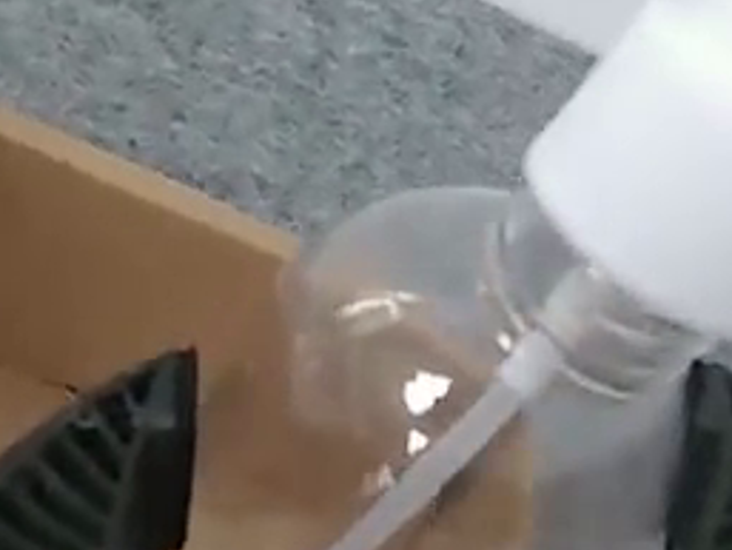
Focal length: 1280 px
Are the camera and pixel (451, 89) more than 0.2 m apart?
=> yes
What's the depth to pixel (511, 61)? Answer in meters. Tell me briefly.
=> Looks like 0.300 m.
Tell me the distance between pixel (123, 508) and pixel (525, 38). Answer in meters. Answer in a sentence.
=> It's about 0.219 m.
